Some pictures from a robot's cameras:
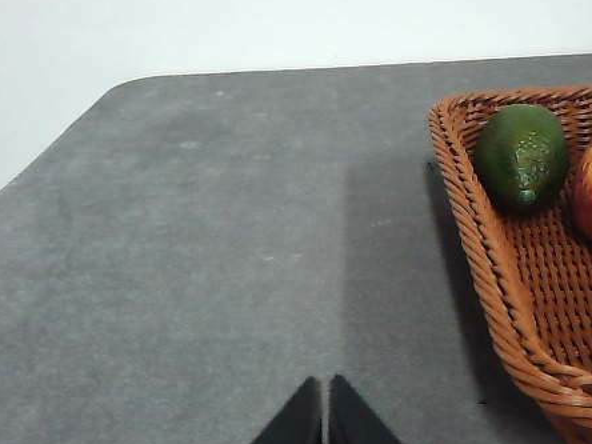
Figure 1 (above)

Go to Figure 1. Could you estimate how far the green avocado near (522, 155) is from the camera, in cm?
35.0

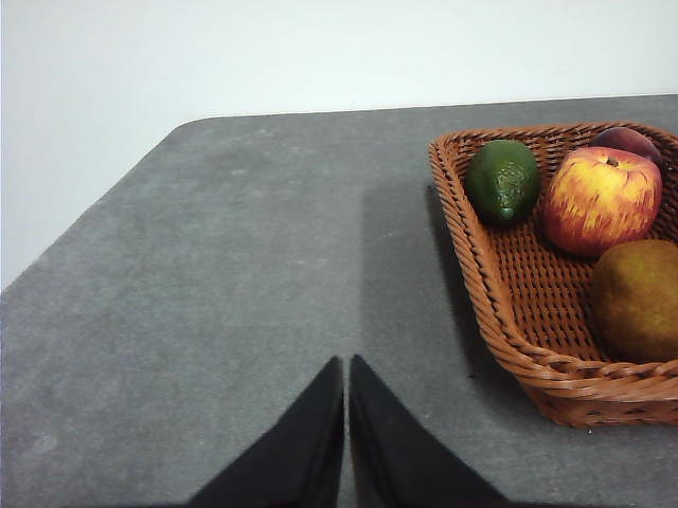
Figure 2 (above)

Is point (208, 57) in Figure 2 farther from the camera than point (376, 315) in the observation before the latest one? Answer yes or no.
Yes

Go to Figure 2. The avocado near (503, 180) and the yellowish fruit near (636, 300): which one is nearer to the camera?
yellowish fruit

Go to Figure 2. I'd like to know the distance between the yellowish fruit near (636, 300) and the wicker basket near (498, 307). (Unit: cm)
7.5

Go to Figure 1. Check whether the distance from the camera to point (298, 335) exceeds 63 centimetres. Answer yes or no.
No

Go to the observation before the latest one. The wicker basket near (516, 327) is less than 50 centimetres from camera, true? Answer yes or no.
Yes

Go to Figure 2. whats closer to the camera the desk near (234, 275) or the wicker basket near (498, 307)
wicker basket

